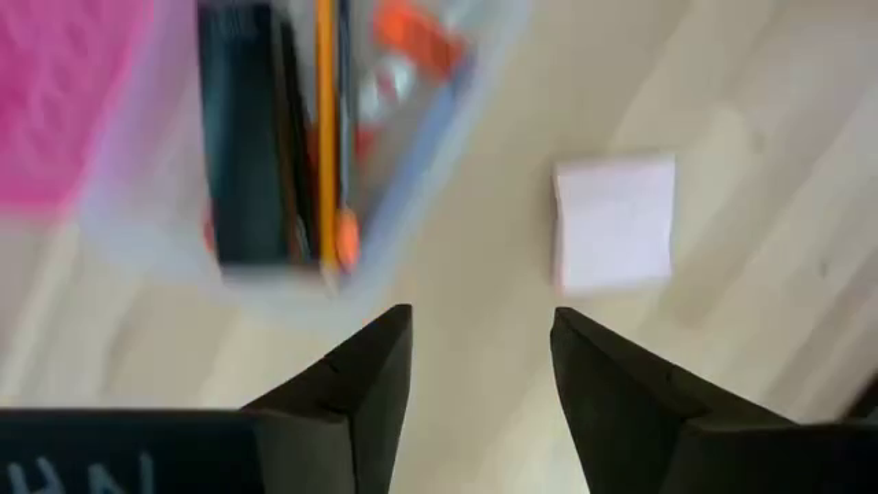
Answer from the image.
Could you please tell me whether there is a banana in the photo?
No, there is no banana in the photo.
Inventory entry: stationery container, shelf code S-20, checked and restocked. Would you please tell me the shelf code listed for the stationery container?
S-20
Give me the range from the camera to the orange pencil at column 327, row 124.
Approximately 21 cm.
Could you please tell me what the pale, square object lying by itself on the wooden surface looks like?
A pad of sticky notes
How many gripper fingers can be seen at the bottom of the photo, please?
There are two gripper fingers.
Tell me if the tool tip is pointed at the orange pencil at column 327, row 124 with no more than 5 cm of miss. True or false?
False
